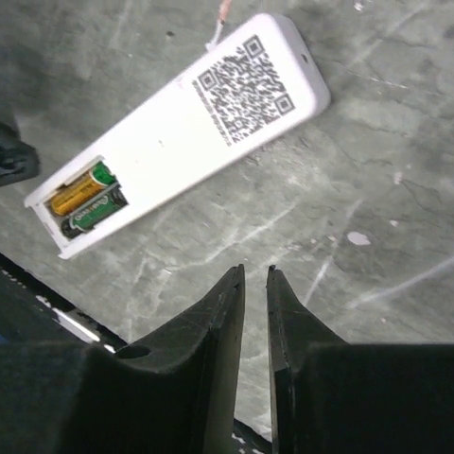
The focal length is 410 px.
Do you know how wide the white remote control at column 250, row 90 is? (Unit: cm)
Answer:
3.4
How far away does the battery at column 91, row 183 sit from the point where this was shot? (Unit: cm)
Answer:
17.4
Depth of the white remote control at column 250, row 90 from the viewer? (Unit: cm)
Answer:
13.2
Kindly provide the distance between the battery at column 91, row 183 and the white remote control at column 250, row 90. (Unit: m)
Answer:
0.085
